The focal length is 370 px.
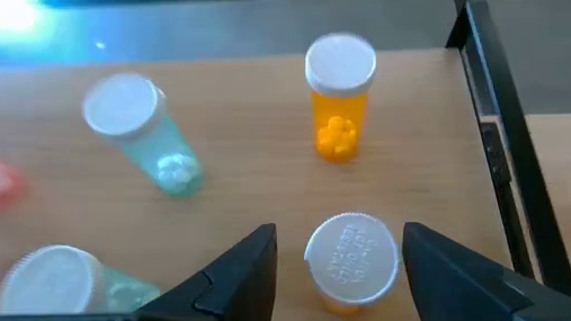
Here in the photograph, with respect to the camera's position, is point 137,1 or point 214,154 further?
point 137,1

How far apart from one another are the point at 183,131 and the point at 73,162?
59 millimetres

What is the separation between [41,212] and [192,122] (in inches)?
3.44

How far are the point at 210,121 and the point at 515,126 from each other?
0.15 meters

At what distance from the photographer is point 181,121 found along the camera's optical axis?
0.21 metres

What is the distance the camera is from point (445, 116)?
0.19 m

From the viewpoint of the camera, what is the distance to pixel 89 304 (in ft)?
0.34

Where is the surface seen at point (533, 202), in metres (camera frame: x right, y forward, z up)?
(0.095, 0.132, -0.016)

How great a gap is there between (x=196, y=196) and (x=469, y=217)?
0.437 feet

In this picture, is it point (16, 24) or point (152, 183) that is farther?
point (16, 24)

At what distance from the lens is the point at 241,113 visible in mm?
206

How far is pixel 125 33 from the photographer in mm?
1721

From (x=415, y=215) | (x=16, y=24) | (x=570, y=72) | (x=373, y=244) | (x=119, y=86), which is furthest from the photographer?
(x=16, y=24)

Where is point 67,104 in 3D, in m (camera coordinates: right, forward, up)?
(-0.126, 0.221, 0.032)

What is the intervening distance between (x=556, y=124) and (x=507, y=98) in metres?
0.26

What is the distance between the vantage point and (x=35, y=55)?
1.69 metres

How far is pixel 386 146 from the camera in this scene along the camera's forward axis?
0.19 meters

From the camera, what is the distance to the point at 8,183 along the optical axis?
7.58 inches

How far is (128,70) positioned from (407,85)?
0.17 m

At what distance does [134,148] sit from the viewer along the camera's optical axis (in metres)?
0.14

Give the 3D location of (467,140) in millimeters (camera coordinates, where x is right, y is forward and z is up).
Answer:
(95, 185, 11)

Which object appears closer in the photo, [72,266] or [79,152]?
[72,266]

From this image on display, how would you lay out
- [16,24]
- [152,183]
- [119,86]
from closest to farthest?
[119,86] < [152,183] < [16,24]
